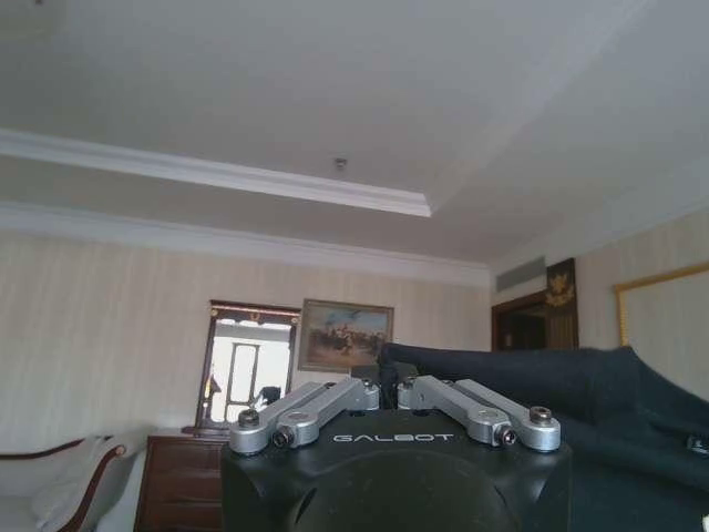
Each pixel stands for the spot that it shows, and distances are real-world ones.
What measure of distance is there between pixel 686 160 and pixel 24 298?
14.336ft

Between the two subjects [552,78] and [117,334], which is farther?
[117,334]

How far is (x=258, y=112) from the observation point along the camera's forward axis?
7.272 feet

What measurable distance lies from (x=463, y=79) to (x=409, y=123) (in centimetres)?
40.4

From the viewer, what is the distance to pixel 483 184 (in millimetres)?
2575

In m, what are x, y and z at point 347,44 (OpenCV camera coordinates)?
(-0.033, -0.903, 1.743)

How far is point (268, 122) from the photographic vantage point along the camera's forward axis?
2.299 m

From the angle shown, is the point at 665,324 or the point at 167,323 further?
the point at 167,323

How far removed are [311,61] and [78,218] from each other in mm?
2654

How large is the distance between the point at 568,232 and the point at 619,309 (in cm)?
72.1

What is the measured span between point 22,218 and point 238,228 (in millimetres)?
1651

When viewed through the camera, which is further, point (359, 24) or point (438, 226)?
point (438, 226)

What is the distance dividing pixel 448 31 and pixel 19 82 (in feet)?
6.638

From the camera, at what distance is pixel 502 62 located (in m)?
1.783

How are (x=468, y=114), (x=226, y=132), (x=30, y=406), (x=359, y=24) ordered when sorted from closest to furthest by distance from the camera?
(x=359, y=24), (x=468, y=114), (x=226, y=132), (x=30, y=406)

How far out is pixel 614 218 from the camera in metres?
2.669

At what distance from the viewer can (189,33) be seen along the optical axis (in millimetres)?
1734

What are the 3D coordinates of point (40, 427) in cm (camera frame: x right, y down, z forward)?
(-225.7, 112.4, 310.7)

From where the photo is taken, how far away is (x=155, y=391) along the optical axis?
130.94 inches

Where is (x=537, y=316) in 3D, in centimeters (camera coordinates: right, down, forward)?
(147.3, 37.1, 352.1)

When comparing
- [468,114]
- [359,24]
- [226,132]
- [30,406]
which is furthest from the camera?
[30,406]

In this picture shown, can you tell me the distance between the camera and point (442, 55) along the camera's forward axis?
1.770 m

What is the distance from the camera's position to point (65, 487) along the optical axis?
102.37 inches
